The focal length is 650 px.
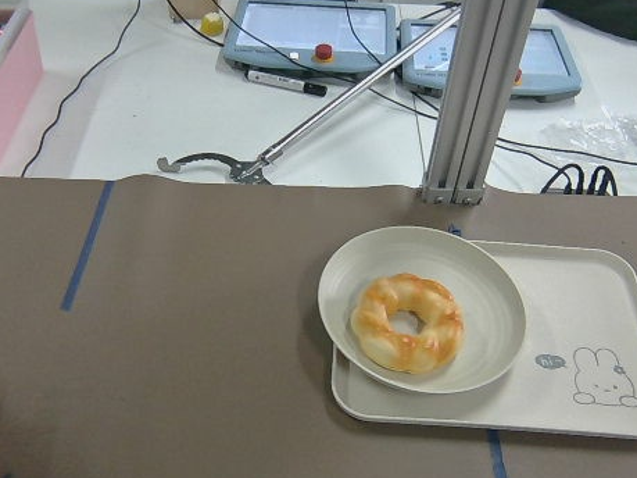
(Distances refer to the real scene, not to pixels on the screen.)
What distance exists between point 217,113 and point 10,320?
0.53 meters

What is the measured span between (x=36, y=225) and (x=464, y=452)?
0.50 metres

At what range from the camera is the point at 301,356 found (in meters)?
0.59

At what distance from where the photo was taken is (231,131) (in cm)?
100.9

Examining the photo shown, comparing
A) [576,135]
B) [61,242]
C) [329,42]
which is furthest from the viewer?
[329,42]

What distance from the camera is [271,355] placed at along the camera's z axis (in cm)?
59.3

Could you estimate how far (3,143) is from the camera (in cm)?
94.5

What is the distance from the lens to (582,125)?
104.8 centimetres

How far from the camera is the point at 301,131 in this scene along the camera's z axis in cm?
95.9

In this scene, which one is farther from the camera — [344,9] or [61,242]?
[344,9]

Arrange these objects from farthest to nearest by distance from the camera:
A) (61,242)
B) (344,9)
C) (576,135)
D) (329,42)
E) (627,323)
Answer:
(344,9) → (329,42) → (576,135) → (61,242) → (627,323)

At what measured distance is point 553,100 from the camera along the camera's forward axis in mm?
1091

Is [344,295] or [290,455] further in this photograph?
[344,295]

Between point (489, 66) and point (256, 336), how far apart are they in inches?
13.31

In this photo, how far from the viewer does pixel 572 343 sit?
0.61m

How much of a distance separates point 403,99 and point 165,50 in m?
0.43

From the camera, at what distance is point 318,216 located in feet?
2.39

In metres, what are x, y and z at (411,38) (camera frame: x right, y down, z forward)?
(0.166, -0.358, 1.176)

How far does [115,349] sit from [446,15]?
3.119 ft

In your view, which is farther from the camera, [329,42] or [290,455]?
[329,42]

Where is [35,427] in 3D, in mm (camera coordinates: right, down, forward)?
(-237, 158, 534)

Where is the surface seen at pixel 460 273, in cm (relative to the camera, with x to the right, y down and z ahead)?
(14.4, 3.5, 65.7)

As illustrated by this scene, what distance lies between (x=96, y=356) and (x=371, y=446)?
26.2cm
